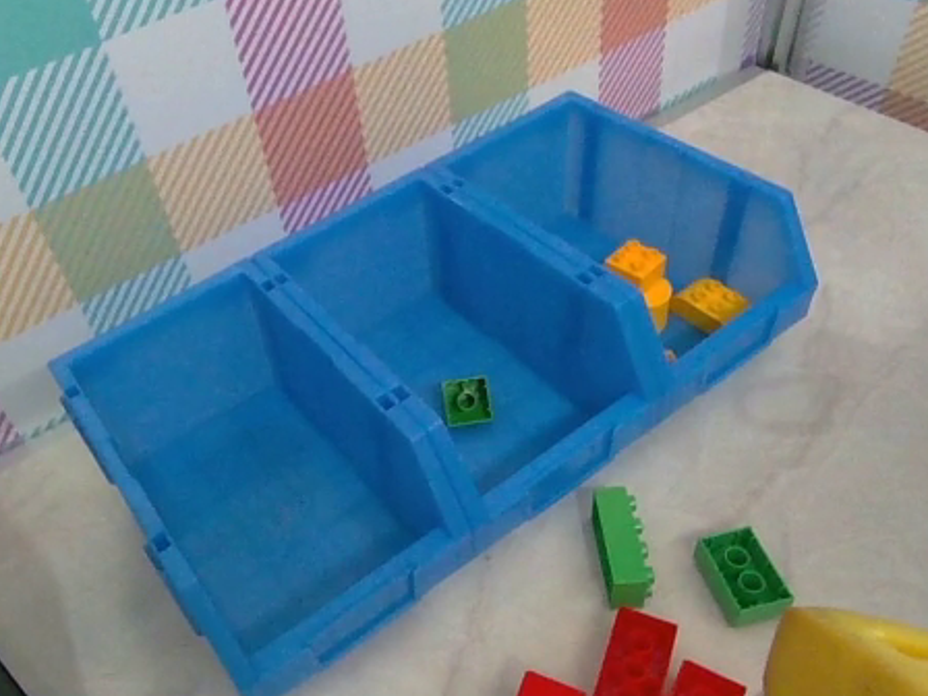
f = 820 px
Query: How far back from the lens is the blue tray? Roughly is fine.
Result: Around 59 centimeters
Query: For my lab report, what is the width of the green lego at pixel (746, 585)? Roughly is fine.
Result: Around 4 centimeters
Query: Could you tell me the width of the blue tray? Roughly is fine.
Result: Around 25 centimeters
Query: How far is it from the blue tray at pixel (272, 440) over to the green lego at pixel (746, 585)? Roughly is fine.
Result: Around 32 centimeters
